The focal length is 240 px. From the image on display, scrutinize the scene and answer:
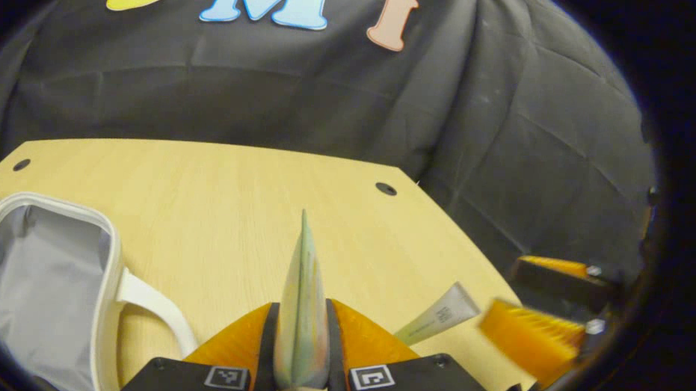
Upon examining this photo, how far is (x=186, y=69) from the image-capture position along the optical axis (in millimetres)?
469

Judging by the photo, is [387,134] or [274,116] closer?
[274,116]

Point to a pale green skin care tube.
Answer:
[302, 279]

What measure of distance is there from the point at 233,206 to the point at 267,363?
0.977 feet

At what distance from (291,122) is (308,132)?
0.214ft

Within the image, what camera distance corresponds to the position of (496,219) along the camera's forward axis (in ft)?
2.196

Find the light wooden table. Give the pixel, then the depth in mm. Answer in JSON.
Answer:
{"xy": [243, 190], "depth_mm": 367}

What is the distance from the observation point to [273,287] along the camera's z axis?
0.228 m

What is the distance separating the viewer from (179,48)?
421 millimetres

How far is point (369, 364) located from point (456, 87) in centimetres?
97.7

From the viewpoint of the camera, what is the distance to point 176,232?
23.2cm

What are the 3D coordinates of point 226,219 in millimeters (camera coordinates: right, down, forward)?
(-165, 37, 291)

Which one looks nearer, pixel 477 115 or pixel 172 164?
pixel 172 164

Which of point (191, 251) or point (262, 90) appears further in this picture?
point (262, 90)

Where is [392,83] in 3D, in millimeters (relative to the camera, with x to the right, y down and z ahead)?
(168, -430, 721)

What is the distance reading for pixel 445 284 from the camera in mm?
328

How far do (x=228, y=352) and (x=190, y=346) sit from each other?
0.111m

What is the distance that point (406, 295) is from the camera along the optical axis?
0.281 meters

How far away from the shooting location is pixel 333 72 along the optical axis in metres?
0.647
